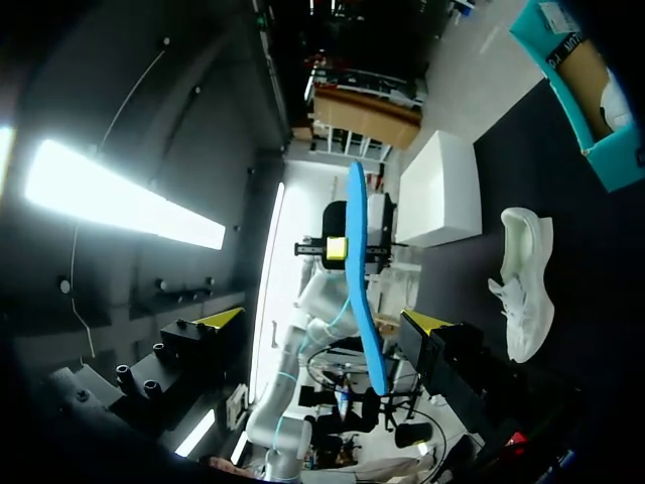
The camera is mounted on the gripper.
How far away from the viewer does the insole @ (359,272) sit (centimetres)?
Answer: 18.8
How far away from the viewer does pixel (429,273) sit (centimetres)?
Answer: 76.7
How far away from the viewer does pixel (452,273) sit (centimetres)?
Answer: 60.5
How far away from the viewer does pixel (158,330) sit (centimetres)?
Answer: 184.1
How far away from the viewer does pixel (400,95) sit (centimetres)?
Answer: 264.2
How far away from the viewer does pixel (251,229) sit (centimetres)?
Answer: 490.2
